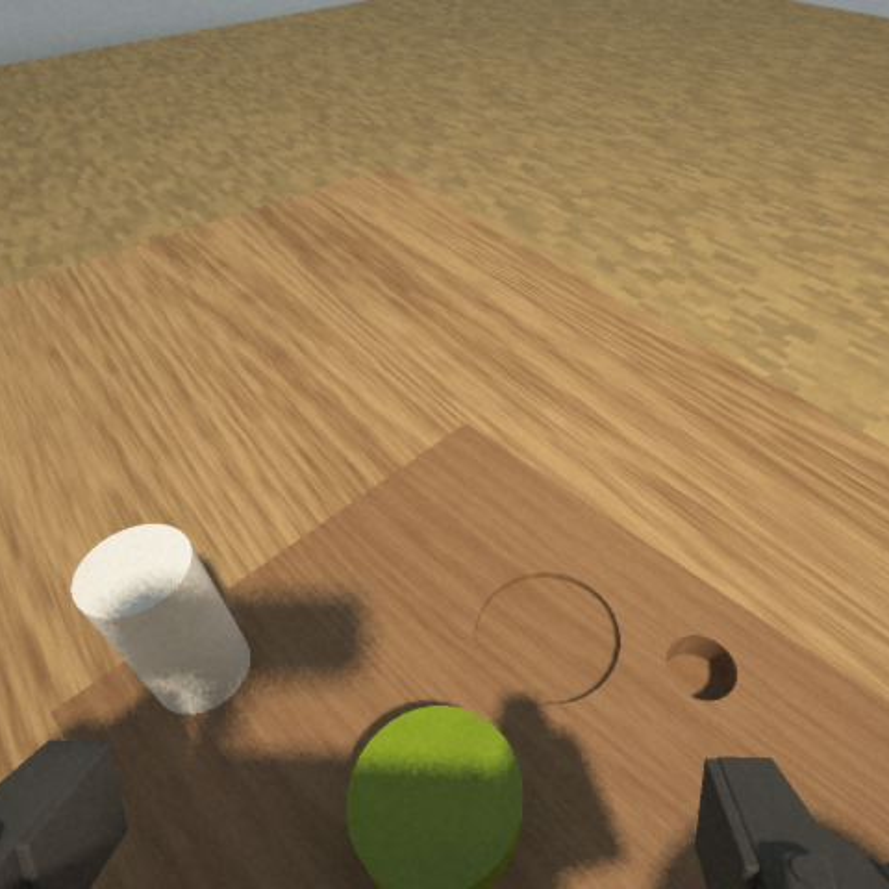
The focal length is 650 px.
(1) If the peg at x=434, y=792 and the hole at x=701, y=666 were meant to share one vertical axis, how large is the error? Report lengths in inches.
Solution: 3.8
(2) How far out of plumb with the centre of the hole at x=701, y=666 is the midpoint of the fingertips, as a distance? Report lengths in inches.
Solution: 4.2
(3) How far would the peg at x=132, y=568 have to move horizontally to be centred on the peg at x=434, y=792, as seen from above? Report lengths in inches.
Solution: 3.7
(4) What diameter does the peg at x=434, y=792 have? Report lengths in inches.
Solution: 1.9
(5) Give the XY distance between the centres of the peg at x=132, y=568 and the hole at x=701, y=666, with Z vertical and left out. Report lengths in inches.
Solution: 6.7
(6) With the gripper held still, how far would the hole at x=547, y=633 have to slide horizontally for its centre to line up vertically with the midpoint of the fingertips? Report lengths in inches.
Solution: 3.4
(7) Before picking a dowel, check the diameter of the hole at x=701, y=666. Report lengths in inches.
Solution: 0.9
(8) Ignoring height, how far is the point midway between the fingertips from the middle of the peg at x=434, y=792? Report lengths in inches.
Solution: 0.9
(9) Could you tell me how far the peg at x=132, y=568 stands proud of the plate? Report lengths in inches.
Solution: 2.3
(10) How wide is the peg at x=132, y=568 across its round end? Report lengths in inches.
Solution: 1.2
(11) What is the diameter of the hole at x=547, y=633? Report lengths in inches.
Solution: 2.0
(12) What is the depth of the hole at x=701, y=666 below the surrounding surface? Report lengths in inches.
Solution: 0.6
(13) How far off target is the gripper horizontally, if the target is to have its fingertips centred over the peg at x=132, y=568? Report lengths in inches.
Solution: 4.3
